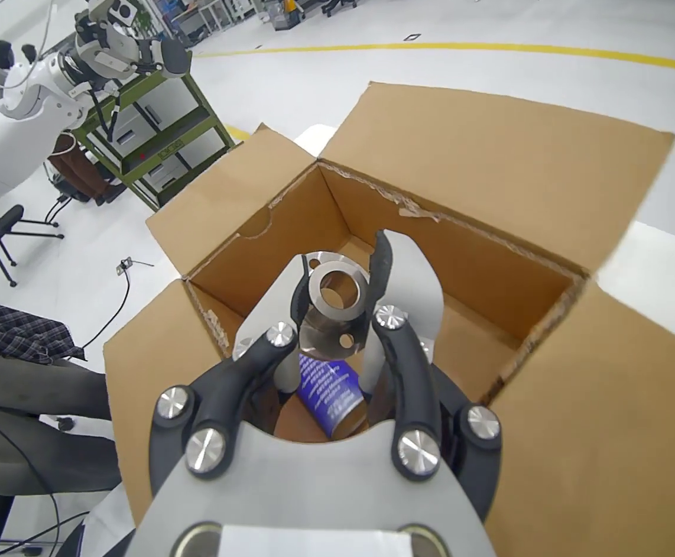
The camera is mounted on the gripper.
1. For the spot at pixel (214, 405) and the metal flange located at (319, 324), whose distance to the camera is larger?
The metal flange located at (319, 324).
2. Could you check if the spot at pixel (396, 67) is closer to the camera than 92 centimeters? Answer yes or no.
No.
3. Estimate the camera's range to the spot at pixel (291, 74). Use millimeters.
2640 millimeters.
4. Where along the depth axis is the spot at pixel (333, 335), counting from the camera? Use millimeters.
126 millimeters.
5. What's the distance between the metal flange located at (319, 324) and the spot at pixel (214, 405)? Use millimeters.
60 millimeters.
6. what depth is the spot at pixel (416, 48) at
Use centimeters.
214.3 centimeters.
